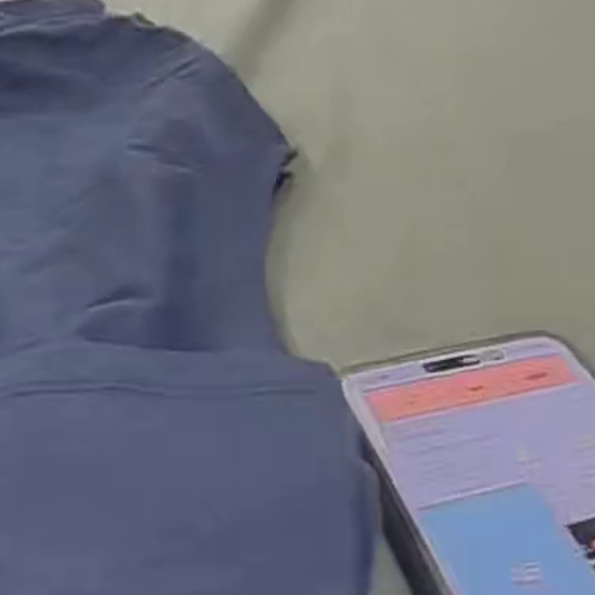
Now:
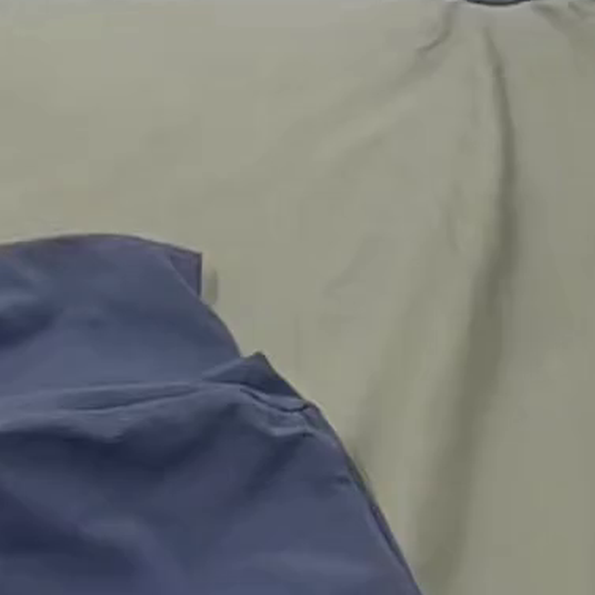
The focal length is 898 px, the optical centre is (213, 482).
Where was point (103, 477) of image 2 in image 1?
[57, 53]
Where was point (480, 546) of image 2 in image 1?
[267, 71]
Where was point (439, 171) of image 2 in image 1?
out of view
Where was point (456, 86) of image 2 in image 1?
out of view
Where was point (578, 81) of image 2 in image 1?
out of view
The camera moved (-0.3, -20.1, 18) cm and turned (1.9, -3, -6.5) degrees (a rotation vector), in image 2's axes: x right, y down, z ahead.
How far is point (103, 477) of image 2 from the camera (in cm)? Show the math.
Same point in image 1: (57, 53)
Lens distortion: too large to triangulate
Depth by eye ≈ 23.4 cm
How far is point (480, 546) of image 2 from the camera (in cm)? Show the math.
Same point in image 1: (267, 71)
Lens distortion: too large to triangulate
Depth by eye ≈ 23.9 cm
